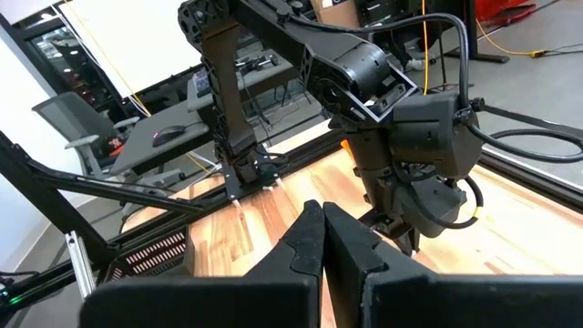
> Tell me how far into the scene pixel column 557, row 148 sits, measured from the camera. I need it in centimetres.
Approximately 160.7 centimetres
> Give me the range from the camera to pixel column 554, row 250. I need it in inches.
Approximately 13.5 inches
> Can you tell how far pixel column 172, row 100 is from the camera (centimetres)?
Approximately 313.4 centimetres
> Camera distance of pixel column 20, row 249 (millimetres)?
Approximately 2629 millimetres
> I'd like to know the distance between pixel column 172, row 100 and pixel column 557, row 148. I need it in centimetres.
Approximately 321.3 centimetres
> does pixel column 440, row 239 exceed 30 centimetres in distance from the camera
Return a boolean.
True
